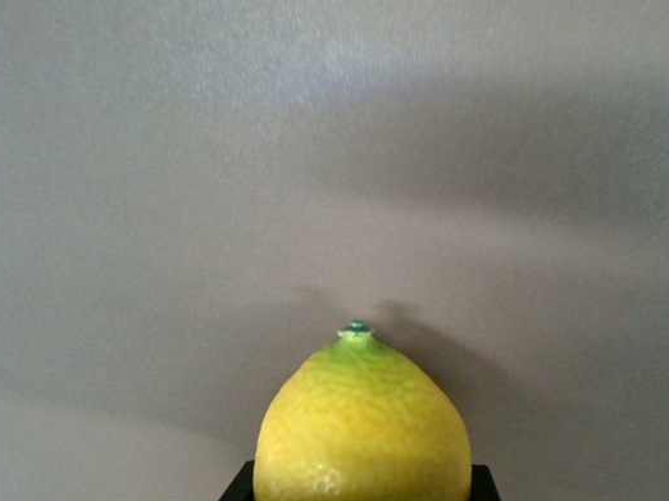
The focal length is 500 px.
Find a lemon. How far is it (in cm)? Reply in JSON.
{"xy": [363, 458], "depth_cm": 11.9}
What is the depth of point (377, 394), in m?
0.127
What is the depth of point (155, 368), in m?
0.181
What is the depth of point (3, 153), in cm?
15.6
